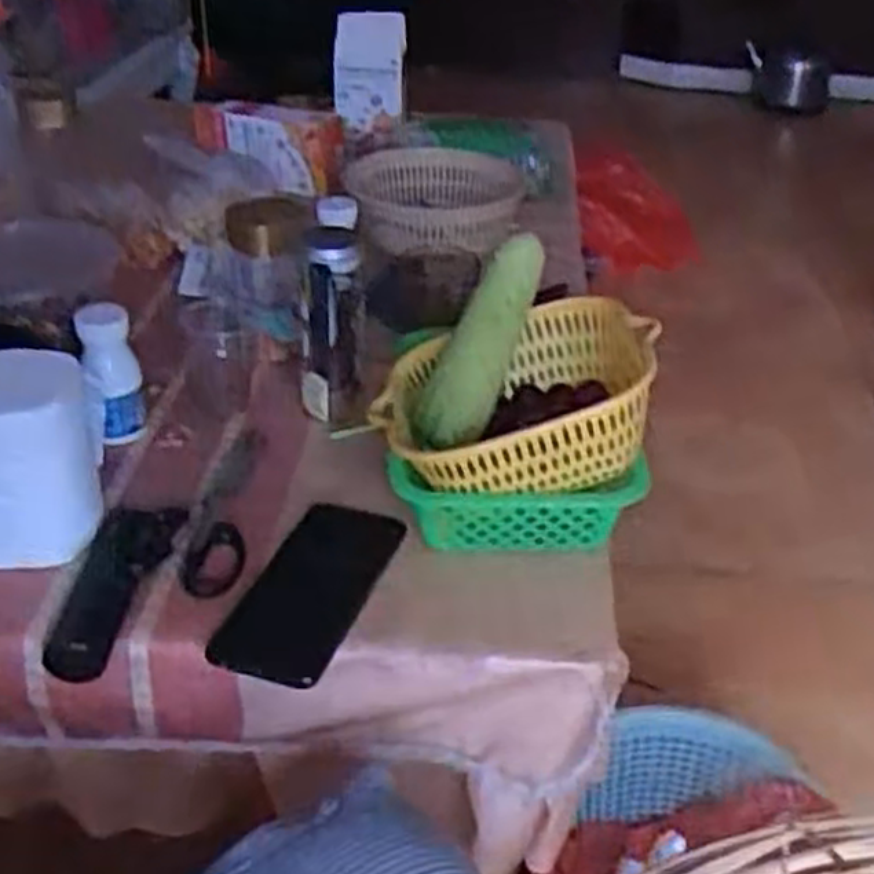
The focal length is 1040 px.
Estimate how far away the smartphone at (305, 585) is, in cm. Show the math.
Opposite edges: (360, 509), (253, 678)
Physical size across the view: about 13.6 cm
Size in pixels = sqrt((360 - 253)^2 + (678 - 509)^2) = 200 px
Distance = focal length * physical size / size in pixels = 1040 * 13.6 / 200 = 70.7 cm
